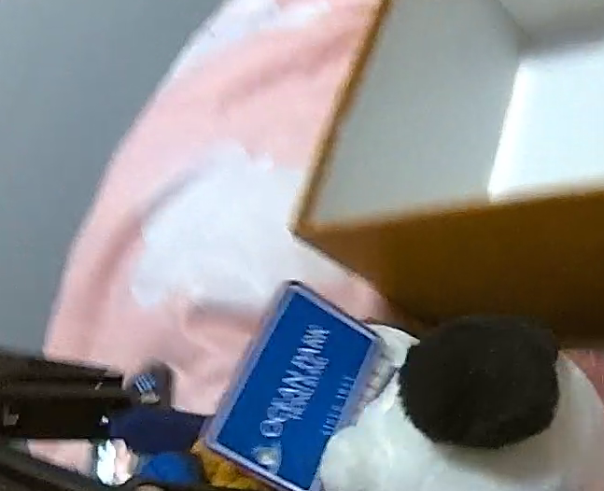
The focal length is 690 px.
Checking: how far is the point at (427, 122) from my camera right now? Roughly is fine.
Roughly 336 mm
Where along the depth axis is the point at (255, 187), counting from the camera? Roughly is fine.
Roughly 367 mm
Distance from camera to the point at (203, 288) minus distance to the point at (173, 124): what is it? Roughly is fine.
Roughly -141 mm
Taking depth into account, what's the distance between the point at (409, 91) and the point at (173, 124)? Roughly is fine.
Roughly 198 mm
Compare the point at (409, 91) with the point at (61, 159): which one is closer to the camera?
The point at (409, 91)
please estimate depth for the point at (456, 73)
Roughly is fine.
Roughly 354 mm
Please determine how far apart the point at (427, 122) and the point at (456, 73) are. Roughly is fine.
Roughly 40 mm
